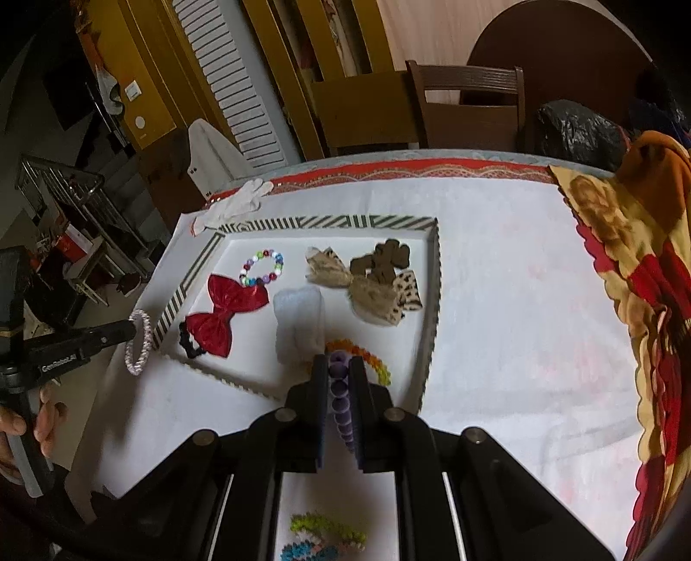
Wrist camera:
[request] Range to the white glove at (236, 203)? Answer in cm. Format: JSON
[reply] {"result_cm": 49.3}
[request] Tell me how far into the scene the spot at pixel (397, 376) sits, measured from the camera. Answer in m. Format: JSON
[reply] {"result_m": 0.224}
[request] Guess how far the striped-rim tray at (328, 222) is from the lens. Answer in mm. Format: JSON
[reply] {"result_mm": 336}
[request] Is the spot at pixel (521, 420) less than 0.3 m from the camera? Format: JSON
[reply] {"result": true}
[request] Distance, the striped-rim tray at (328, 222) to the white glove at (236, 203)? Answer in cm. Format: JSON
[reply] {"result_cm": 26.6}
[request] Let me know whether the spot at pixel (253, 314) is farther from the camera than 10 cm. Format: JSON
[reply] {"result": true}
